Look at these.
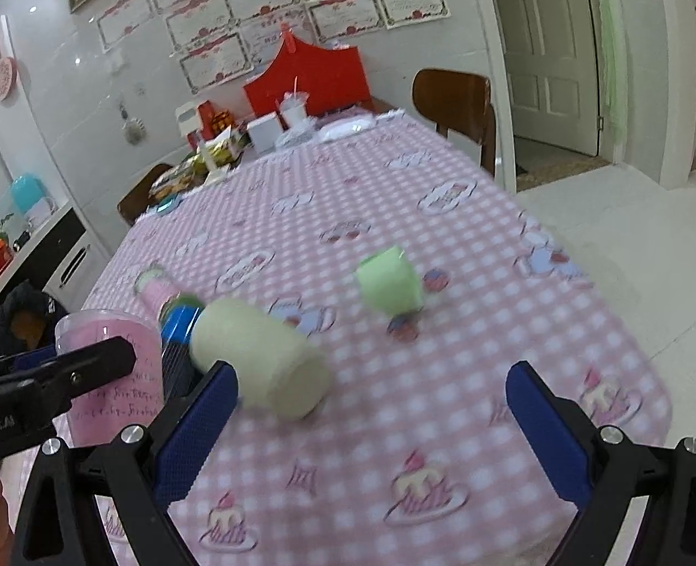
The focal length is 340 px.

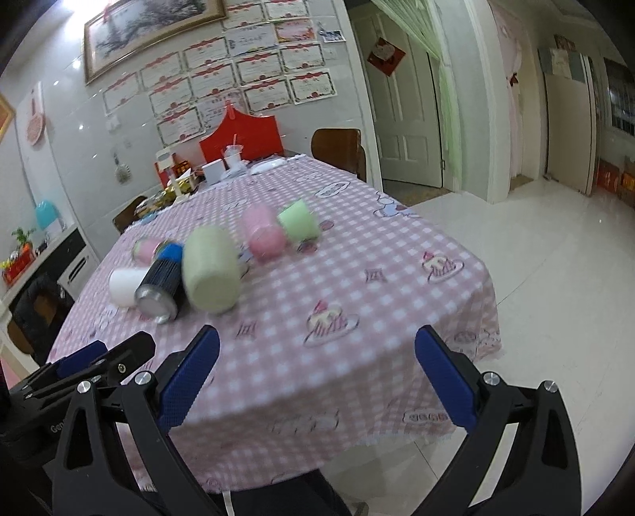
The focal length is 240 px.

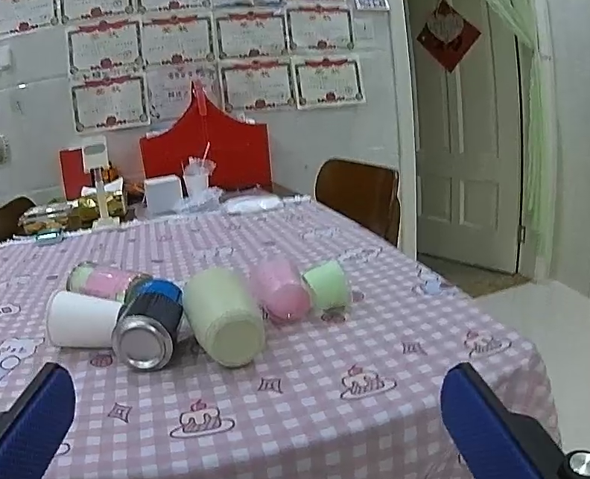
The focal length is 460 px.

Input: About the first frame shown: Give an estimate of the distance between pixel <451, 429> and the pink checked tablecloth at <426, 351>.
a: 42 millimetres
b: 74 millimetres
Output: b
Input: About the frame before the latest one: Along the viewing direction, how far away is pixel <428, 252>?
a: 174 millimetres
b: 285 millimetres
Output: b
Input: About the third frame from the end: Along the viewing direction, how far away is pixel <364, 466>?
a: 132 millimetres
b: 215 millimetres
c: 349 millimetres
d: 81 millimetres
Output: b
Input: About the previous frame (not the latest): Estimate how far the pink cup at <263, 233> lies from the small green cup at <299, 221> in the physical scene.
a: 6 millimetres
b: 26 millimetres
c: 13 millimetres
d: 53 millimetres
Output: d
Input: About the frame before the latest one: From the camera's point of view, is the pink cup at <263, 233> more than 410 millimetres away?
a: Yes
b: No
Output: b
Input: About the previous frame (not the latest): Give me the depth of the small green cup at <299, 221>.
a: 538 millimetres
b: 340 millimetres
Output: b
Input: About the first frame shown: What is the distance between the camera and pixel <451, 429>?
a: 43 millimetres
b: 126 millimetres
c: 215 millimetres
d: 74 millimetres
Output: c
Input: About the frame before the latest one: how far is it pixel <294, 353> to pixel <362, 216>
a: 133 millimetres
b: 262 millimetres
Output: b
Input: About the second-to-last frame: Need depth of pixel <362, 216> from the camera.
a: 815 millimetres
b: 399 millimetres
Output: b
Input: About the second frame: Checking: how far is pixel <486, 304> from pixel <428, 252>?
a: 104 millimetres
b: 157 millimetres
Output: a
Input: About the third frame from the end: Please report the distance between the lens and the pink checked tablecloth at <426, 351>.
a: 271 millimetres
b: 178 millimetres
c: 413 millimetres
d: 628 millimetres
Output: a
